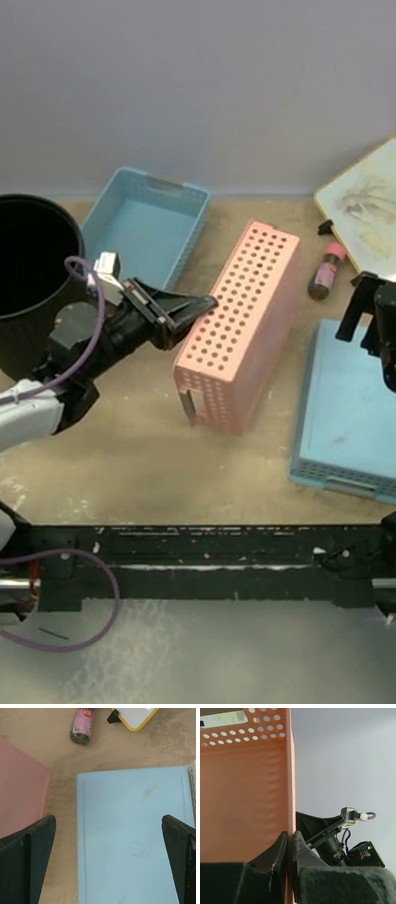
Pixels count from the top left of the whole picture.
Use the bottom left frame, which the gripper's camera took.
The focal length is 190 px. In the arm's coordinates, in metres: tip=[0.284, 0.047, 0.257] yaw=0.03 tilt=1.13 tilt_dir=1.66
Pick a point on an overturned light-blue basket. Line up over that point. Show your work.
Overturned light-blue basket: at (131, 839)
Where the gripper would land: (120, 831)
Error right in the image ≈ 0.016 m
Error up in the image ≈ -0.014 m
Image right, in the arm's axes = (cos(yaw), sin(yaw)) = (cos(0.03), sin(0.03)) = (1.000, 0.030)
Image up, in the arm's axes = (-sin(yaw), cos(yaw)) = (-0.030, 1.000)
Move = error right × image right + error up × image up = 0.016 × (1.000, 0.030) + (-0.014) × (-0.030, 1.000) = (0.016, -0.014) m
New position = tip + move = (0.284, 0.047) + (0.016, -0.014) = (0.300, 0.033) m
Distance to move = √(0.016² + (-0.014)²) = 0.021 m
Lined up already (within 0.02 m)? 0.021 ≥ 0.02, so no
